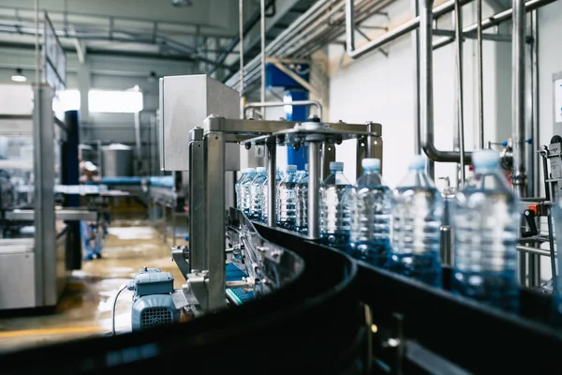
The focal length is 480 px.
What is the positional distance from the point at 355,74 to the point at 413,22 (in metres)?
2.98

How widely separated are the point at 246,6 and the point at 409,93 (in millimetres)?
3527

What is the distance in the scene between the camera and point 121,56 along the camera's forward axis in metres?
10.8

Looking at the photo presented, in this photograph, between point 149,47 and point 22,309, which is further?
point 149,47

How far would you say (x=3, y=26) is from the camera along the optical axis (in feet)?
21.9

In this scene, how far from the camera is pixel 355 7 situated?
12.7 feet

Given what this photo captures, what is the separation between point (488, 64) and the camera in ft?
10.7

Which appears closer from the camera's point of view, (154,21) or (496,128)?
(496,128)

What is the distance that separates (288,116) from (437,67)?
5.64ft

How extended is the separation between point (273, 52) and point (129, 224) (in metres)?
5.66

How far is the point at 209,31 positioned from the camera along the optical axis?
7.49m

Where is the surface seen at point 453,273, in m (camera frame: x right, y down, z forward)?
(0.34, 0.17, 0.95)

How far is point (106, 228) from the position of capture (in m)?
6.00

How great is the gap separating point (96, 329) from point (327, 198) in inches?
99.1

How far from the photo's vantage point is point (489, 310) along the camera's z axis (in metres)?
0.65

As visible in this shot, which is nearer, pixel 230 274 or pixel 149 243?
pixel 230 274

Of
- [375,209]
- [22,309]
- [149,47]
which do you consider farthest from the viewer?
[149,47]

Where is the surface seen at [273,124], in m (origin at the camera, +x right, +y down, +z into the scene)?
(-0.02, -0.19, 1.40)

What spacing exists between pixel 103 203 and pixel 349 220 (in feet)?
15.0

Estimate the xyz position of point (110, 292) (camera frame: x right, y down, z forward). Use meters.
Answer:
(-1.53, 0.95, 4.27)

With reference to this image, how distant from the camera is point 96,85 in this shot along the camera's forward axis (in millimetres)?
11531

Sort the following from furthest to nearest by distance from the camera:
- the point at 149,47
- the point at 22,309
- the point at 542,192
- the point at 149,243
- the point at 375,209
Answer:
the point at 149,47 > the point at 149,243 > the point at 22,309 > the point at 542,192 > the point at 375,209

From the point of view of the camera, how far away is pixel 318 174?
127cm
